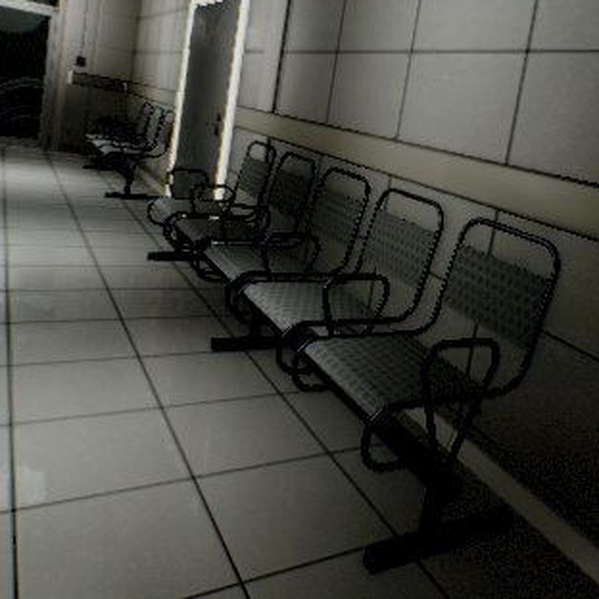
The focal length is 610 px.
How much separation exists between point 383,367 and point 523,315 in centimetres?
51

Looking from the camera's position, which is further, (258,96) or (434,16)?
(258,96)

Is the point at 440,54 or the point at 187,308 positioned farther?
the point at 187,308

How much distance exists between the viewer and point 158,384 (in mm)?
2890

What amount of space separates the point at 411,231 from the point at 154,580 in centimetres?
157

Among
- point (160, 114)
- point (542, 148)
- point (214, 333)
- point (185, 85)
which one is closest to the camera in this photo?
point (542, 148)

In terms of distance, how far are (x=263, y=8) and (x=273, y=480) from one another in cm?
366

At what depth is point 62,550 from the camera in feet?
6.35

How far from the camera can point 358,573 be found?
1.90 meters

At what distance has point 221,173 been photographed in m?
5.28

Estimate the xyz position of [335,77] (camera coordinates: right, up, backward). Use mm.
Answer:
(210, 1319, -3510)

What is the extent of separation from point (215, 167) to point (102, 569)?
4011 mm

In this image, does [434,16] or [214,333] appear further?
[214,333]

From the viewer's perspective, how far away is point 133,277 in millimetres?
4287

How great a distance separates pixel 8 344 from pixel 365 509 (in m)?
1.85

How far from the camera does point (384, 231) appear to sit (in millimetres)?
2874

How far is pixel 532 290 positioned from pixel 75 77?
8940 millimetres

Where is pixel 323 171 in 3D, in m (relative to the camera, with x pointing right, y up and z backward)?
(0.15, 0.77, -3.65)

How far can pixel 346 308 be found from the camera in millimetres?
2650

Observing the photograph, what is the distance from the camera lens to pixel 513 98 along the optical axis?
7.09 feet

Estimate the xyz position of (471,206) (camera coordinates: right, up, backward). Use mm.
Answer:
(705, 382, -2412)

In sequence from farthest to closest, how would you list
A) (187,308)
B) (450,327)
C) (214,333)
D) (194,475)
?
(187,308), (214,333), (450,327), (194,475)

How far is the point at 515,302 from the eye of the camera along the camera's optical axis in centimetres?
208
